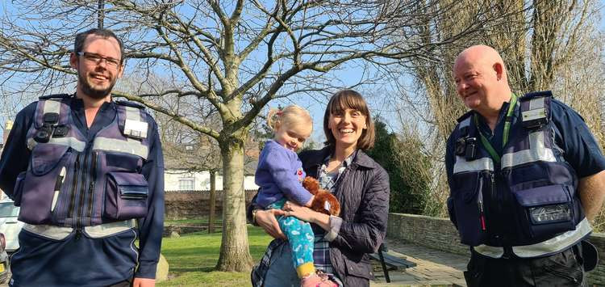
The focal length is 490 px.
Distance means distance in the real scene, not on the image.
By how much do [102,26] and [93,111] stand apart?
6.10 metres

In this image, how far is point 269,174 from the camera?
3.01 metres

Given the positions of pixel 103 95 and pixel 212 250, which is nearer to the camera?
pixel 103 95

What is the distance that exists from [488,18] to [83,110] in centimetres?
750

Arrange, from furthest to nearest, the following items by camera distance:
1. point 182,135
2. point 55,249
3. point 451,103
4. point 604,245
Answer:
1. point 182,135
2. point 451,103
3. point 604,245
4. point 55,249

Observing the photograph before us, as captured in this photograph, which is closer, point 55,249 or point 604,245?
point 55,249

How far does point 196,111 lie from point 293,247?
11789 mm

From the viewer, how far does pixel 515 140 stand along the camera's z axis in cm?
256

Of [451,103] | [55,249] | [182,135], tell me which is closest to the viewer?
[55,249]

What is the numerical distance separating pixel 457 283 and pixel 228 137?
18.2 feet

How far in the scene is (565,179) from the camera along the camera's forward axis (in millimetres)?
2465

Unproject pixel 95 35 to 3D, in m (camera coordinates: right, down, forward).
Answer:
(-1.11, -0.58, 2.64)

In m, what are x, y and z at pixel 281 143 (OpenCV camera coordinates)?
(-0.13, 0.00, 3.13)

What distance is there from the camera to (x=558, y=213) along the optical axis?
2414 mm

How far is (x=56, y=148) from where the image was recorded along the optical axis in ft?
7.98

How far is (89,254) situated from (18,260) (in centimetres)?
36

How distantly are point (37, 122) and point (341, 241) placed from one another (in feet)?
5.50

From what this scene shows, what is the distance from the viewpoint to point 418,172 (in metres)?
17.8

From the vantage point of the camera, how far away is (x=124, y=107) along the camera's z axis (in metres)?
2.71

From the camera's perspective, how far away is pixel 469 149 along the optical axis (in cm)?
273

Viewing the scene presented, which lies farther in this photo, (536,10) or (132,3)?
(536,10)

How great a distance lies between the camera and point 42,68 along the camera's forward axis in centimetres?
976

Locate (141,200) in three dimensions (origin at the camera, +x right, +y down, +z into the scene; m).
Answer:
(-0.83, 0.30, 2.56)
